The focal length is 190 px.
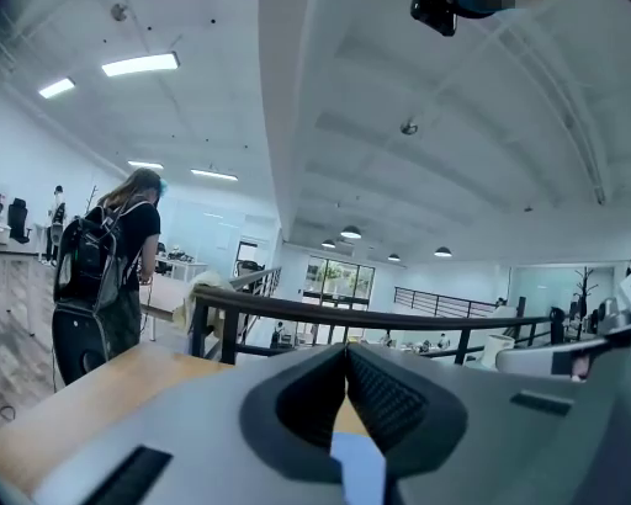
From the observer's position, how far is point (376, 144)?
3063 mm

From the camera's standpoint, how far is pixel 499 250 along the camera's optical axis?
3636 millimetres

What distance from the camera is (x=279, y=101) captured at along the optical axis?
3.414 feet

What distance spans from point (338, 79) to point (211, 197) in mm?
4545

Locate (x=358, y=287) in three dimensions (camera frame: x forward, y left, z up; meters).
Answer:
(7.111, -1.666, -1.405)

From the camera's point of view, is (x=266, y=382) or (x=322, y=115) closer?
(x=266, y=382)

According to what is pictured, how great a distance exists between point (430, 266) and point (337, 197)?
14.205ft

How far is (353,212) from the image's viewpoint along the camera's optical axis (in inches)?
232.57

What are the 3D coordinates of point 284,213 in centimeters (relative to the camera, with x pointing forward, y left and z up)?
(392.1, 67.8, 82.5)

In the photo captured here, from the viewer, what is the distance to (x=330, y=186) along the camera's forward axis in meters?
4.83

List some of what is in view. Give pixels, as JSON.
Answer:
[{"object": "plate", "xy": [360, 482]}]

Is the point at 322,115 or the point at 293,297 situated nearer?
the point at 322,115

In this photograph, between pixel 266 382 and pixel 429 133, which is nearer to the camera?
pixel 266 382

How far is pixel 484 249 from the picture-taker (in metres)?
4.06

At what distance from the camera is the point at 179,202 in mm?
4752

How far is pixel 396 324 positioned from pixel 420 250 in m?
6.66

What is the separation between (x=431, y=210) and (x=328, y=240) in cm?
388.9

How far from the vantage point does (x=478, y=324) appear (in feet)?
2.98
